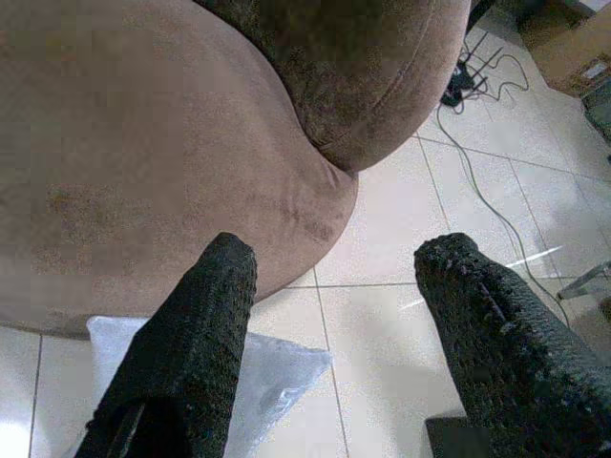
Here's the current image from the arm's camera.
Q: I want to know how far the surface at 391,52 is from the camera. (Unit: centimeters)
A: roughly 49.8 centimeters
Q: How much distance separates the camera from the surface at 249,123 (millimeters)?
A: roughly 554 millimeters
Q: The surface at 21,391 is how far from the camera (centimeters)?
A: roughly 61.3 centimeters
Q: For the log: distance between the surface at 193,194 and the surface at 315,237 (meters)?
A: roughly 0.187 meters
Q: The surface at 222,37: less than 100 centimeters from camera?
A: yes
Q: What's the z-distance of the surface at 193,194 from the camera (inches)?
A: roughly 18.1 inches
